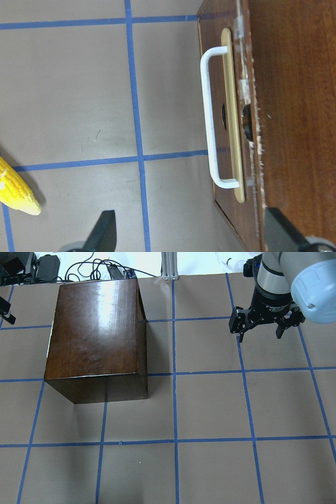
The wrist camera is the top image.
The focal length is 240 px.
1. how far sideways is the white handle near (210,116) from the tool tip
(1) 3 cm left (2) 3 cm right
(2) 3 cm right
2. Along the gripper's forward direction, how far do the fingertips have left to the white handle near (210,116)?
(1) 13 cm (2) 19 cm (3) 9 cm
(1) 13 cm
3. Along the gripper frame's vertical axis, how far is the white handle near (210,116) from where the gripper points?
(1) 6 cm up (2) 6 cm down
(1) 6 cm up
